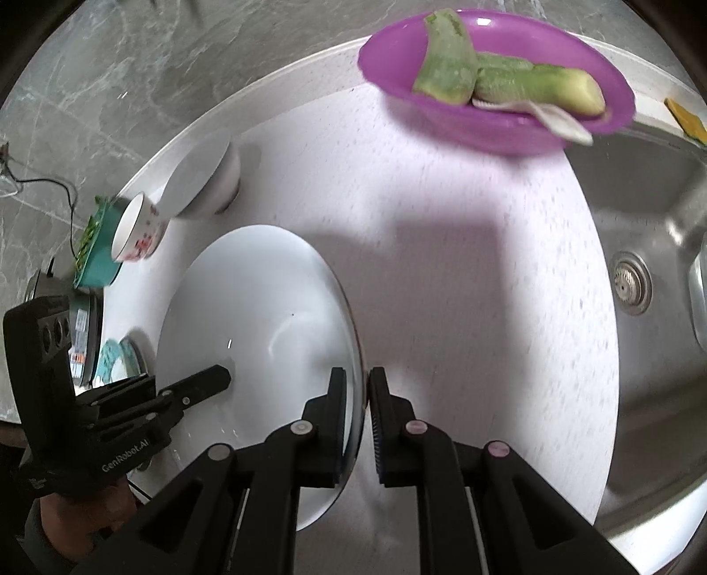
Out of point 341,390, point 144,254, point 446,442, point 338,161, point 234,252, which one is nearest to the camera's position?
point 446,442

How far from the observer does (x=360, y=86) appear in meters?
0.252

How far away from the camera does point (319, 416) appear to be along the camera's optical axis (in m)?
0.086

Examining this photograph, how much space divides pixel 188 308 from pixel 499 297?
20.7 centimetres

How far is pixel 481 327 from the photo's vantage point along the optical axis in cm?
15.9

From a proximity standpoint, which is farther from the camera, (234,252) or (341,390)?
(234,252)

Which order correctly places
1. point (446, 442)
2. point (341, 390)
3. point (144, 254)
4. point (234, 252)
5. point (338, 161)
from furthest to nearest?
point (144, 254), point (338, 161), point (234, 252), point (341, 390), point (446, 442)

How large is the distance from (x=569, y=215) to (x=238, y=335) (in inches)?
9.98

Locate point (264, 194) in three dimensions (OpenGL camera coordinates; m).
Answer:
(-0.093, 0.118, -0.259)

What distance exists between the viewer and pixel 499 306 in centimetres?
15.7

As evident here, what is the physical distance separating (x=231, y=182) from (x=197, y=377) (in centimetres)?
20.0

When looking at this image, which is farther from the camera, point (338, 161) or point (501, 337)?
point (338, 161)

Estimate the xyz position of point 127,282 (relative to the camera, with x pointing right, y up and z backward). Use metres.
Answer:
(-0.419, 0.046, -0.377)

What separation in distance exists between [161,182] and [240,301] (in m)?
0.445

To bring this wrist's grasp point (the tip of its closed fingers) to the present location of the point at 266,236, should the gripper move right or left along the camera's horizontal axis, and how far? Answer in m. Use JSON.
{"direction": "left", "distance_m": 0.046}

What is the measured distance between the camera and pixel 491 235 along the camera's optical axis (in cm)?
16.8

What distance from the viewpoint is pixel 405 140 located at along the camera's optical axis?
21.0cm

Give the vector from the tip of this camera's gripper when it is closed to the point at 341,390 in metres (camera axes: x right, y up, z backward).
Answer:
(-0.006, 0.005, 0.028)

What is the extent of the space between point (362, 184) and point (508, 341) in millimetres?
167

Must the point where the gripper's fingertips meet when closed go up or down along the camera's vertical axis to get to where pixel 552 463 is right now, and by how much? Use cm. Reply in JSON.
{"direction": "down", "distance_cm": 6.4}

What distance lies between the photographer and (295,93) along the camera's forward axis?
10.32 inches

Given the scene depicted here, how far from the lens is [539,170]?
161mm

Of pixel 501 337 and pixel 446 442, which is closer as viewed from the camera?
pixel 446 442

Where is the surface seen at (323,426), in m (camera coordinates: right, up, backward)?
(-0.010, -0.037, -0.081)

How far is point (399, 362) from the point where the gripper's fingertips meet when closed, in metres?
0.053

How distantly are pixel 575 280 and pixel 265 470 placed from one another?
19.9cm

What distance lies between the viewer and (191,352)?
0.544ft
